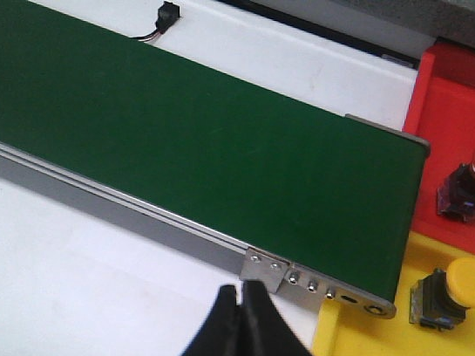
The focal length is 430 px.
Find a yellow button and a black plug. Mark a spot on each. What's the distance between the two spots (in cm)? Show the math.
Yellow button: pixel (472, 284), depth ≈ 30.7 cm
Black plug: pixel (168, 17), depth ≈ 50.9 cm
Gap in the image plane ≈ 37.0 cm
Depth gap = 50.9 - 30.7 = 20.2 cm
Straight-line distance = √(gap in the image plane² + depth gap²) = √(37.0² + 20.2²) = 42.2 cm
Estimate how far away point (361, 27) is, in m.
0.506
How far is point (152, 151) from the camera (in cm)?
34.9
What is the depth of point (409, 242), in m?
0.374
